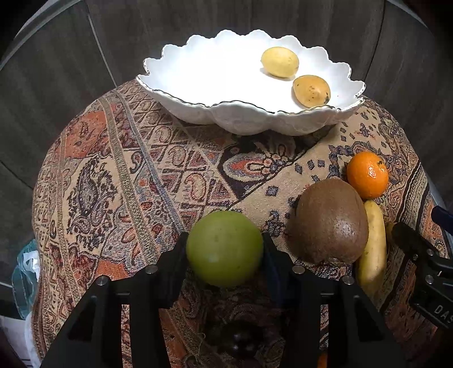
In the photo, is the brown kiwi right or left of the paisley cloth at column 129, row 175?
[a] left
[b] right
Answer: [b]
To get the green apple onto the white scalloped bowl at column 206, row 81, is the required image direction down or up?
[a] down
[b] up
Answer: [b]
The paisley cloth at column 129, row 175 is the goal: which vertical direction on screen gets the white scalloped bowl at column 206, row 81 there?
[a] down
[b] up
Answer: [a]
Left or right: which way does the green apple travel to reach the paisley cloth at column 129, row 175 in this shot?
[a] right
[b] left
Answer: [b]
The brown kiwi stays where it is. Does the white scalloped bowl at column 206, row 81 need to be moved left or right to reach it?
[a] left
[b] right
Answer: [b]
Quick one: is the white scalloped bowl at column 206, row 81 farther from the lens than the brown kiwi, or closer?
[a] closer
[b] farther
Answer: [b]
